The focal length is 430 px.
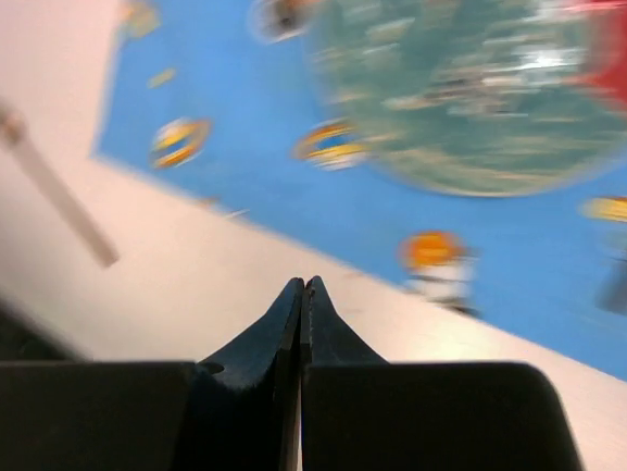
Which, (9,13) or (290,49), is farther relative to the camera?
(9,13)

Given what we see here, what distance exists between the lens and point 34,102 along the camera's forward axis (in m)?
0.40

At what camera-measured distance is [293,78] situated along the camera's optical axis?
305 mm

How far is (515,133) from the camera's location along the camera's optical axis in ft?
0.82

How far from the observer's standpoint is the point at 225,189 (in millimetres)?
341

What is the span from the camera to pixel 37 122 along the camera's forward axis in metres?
0.40

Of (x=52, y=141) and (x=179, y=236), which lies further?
(x=52, y=141)

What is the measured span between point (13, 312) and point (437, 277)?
0.44 meters

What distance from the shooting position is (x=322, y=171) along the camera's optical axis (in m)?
0.31

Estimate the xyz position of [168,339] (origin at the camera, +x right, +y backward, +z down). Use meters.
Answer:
(-0.129, -0.386, 0.093)

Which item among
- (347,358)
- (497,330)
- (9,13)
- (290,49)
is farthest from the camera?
(9,13)

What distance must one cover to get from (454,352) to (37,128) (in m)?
0.42

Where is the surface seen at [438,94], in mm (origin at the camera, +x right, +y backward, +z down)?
(78, -264, -88)

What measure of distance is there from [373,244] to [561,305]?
0.12 m

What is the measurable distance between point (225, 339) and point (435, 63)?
10.45 inches

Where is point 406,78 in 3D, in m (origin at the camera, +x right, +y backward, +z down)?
(0.059, -0.269, -0.099)

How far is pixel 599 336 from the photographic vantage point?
25.9 centimetres

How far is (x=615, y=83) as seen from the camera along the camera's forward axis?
0.744 ft

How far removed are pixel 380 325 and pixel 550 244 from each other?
0.411ft

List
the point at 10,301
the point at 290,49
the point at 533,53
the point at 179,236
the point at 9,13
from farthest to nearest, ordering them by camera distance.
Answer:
the point at 10,301, the point at 9,13, the point at 179,236, the point at 290,49, the point at 533,53

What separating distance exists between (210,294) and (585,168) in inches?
11.16

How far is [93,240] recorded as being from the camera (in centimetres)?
40.1

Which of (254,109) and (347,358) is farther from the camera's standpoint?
(254,109)
